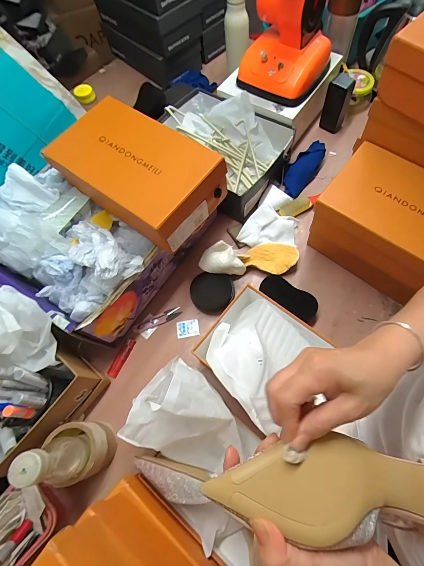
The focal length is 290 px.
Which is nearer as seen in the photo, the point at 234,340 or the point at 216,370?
the point at 216,370

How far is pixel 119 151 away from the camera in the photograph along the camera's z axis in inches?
20.76

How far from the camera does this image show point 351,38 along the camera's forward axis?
33.54 inches

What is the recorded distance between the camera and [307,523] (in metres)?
0.202

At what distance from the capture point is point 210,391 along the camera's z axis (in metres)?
0.485

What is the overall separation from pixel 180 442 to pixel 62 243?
40.7 cm

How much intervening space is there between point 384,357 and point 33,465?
432 mm

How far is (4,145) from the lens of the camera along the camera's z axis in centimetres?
58.4

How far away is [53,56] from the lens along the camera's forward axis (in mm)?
1541

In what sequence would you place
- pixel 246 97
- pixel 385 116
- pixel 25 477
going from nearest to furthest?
pixel 25 477 → pixel 385 116 → pixel 246 97

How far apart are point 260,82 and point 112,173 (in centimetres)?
45.5

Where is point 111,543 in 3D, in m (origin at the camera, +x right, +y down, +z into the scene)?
(-0.106, 0.284, 0.331)

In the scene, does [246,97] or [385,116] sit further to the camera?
[246,97]

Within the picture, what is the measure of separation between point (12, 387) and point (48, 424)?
0.275 ft

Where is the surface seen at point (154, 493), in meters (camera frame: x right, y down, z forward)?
(-0.087, 0.338, 0.479)

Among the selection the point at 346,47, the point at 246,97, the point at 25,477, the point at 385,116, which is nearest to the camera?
the point at 25,477

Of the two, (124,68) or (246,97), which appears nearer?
(246,97)

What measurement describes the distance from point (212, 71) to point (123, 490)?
1.133m

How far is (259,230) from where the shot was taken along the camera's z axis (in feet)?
2.225

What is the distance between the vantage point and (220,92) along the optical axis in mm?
748

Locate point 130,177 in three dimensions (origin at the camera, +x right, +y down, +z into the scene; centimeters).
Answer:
(-12.9, -17.5, 50.2)

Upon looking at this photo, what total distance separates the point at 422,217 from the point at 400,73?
0.224 metres

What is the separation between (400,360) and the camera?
24.1 cm
